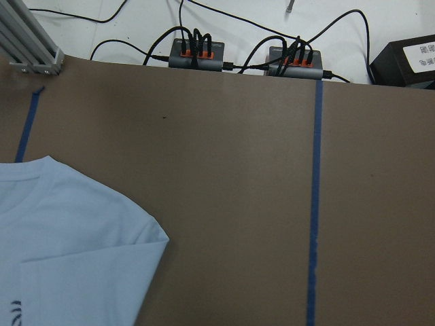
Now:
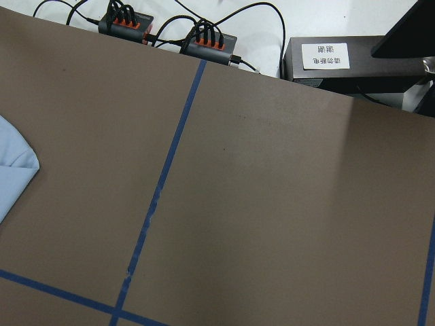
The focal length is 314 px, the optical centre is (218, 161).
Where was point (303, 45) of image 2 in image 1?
[405, 48]
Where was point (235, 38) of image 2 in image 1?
[319, 52]
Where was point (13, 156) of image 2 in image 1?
[134, 231]
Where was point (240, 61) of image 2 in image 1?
[332, 75]
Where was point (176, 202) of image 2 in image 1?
[339, 246]
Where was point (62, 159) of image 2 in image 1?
[193, 221]
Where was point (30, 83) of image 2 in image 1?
[129, 139]
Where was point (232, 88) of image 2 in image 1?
[358, 106]
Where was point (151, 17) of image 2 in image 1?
[223, 44]
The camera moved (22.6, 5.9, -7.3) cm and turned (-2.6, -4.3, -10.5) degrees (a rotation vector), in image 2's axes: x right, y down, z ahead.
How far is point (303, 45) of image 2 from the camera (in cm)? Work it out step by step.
Match in image 1: (405, 48)
Lens distortion: small
Without the rotation = (405, 48) rotated by (2.6, 4.3, 10.5) degrees = (462, 66)
Shift in x = 462 − 303 = 159 px
Pixels from centre = 462 − 218 = 244 px
Depth = (focal length × move right − pixels from centre × move ahead) / shift = (314 × 22.6 − 244 × (-7.3)) / 159 = (7096.4 − (-1781.2)) / 159 = 8877.6 / 159 = 55.8 cm
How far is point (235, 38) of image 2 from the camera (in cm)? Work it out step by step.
Match in image 1: (319, 52)
Lens distortion: small
Without the rotation = (319, 52) rotated by (2.6, 4.3, 10.5) degrees = (368, 56)
Shift in x = 368 − 235 = 133 px
Pixels from centre = 368 − 218 = 150 px
Depth = (focal length × move right − pixels from centre × move ahead) / shift = (314 × 22.6 − 150 × (-7.3)) / 133 = (7096.4 − (-1095)) / 133 = 8191.4 / 133 = 61.6 cm
